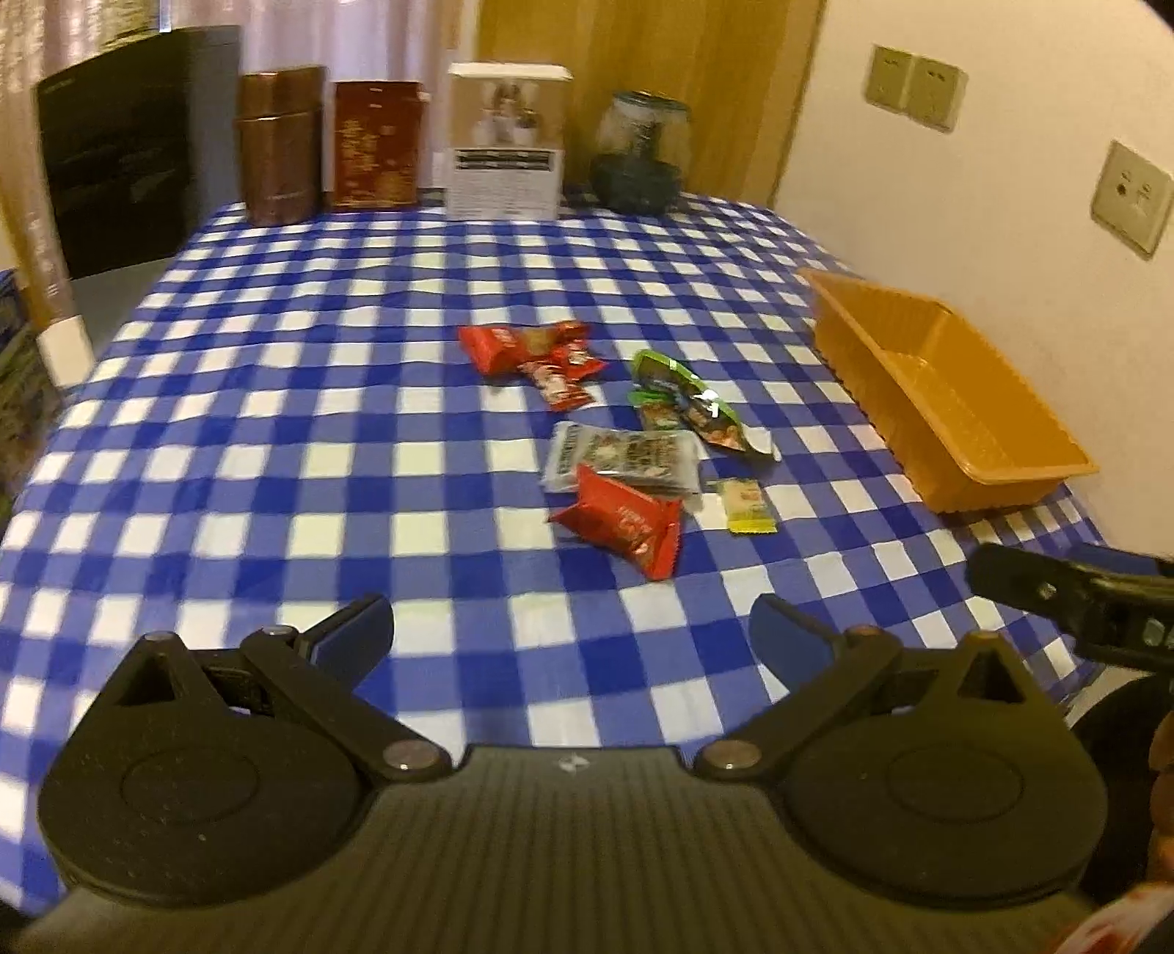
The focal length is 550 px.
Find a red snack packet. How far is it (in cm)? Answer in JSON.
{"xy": [617, 518], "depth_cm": 26.0}
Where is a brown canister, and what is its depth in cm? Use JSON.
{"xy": [279, 107], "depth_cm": 44.7}
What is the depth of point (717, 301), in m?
0.504
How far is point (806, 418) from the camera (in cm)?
38.3
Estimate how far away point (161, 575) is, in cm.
21.6
